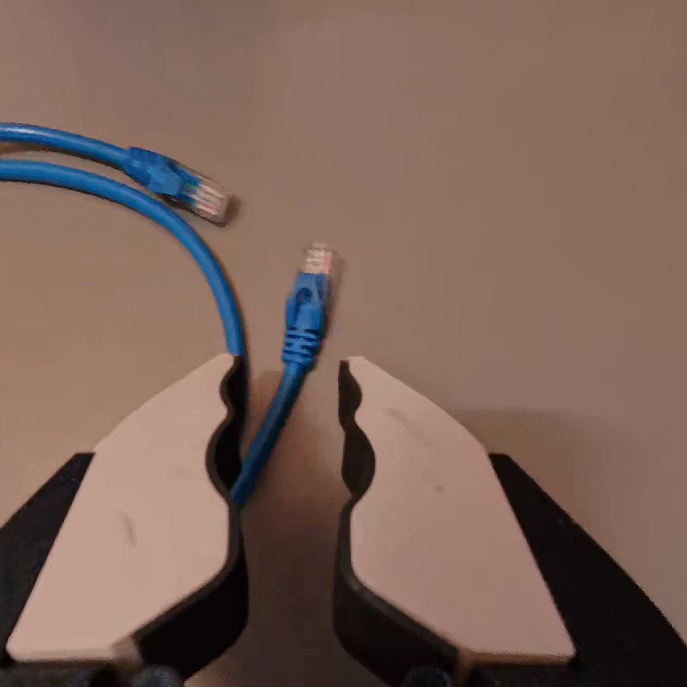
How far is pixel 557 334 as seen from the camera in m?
0.17

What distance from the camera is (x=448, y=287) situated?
0.585 ft

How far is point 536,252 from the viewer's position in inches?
7.25

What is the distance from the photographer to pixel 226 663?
13.4cm

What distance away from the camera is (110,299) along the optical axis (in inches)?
6.67

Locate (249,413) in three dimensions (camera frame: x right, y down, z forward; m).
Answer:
(-0.031, 0.024, 0.160)

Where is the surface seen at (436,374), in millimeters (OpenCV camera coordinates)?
(28, 12, 168)

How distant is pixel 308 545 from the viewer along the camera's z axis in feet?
0.48

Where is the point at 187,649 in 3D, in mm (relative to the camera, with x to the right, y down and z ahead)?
(-21, 41, 62)

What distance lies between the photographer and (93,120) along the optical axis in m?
0.19

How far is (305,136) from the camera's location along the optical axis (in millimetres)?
195

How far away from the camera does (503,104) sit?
203 millimetres
